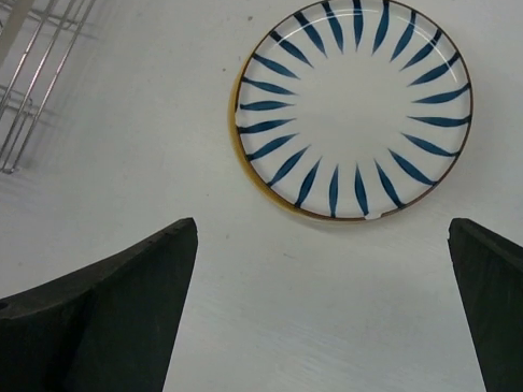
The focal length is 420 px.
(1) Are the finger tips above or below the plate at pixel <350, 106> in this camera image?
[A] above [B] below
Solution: B
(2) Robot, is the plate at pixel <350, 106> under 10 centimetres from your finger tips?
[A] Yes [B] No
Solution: B
